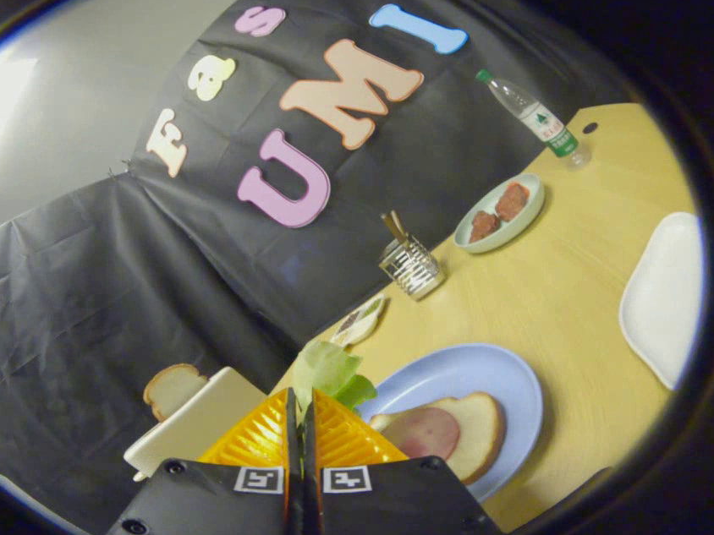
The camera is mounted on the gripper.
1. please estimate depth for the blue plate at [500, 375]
6.9 in
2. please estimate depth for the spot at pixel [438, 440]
5.6 in
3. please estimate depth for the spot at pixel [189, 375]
11.0 in
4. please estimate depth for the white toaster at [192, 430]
8.4 in
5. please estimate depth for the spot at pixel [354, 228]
33.8 in
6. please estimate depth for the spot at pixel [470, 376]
8.1 in
